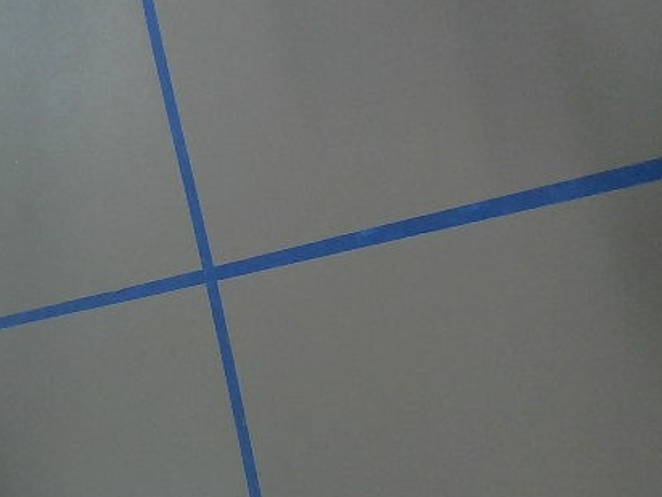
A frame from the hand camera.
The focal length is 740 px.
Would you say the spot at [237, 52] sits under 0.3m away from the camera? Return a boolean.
False

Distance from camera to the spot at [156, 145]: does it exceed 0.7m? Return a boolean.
False

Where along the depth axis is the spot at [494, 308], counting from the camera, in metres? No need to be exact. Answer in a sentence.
It's 0.41m away.

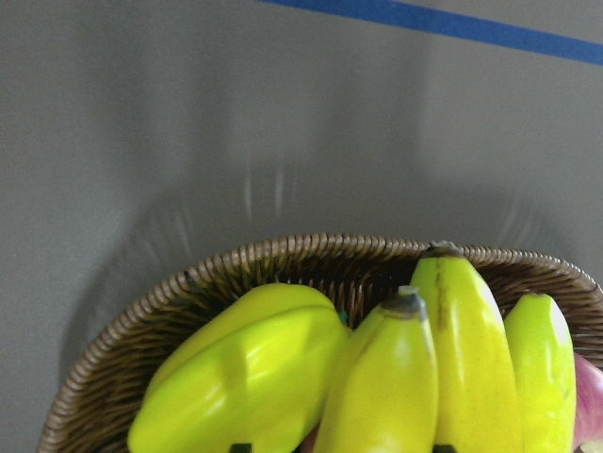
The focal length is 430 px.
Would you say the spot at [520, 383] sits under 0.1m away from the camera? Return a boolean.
False

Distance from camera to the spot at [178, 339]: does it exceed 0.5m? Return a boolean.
False

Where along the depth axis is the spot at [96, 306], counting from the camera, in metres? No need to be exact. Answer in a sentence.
It's 0.20m away.

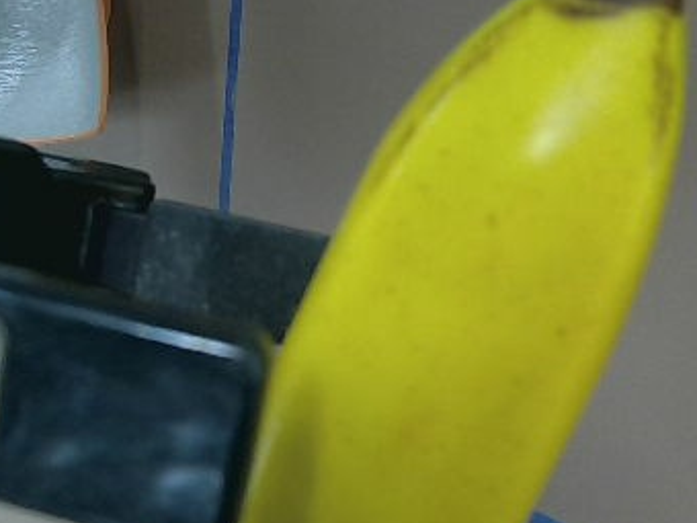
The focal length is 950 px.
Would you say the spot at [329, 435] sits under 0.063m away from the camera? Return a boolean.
False

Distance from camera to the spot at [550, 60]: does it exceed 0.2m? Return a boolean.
False

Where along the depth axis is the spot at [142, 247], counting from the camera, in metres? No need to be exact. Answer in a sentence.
It's 0.20m away.

